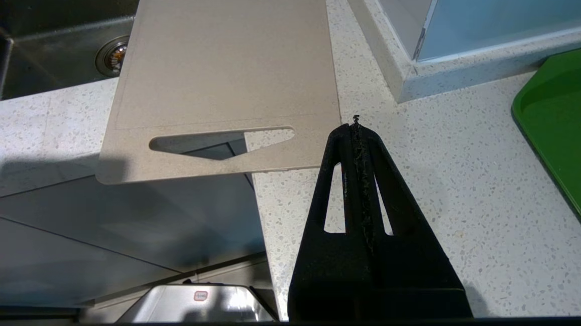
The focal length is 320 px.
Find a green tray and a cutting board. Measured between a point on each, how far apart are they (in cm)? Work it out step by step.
Green tray: at (576, 111), depth: about 35.9 cm
Cutting board: at (228, 71), depth: about 38.5 cm
Difference in the image plane: about 40.0 cm
Depth difference = 38.5 - 35.9 = 2.6 cm
Total distance = sqrt(difference in the image plane^2 + depth difference^2) = sqrt(40.0^2 + 2.6^2) = 40.1 cm
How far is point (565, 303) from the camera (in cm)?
26.5
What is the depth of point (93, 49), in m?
0.71
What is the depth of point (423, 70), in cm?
33.3
